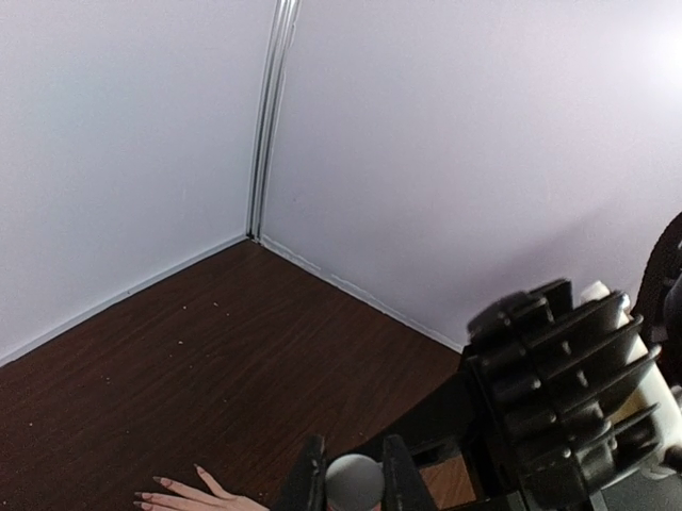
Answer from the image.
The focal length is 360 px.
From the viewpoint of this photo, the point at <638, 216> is 45 centimetres away.
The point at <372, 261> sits 75 centimetres from the camera.
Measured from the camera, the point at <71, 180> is 43 centimetres away.
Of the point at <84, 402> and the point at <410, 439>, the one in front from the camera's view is the point at <410, 439>.
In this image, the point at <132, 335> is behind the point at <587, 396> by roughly 42 centimetres.
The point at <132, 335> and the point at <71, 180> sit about 27 centimetres from each other.
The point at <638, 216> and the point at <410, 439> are 57 centimetres apart.
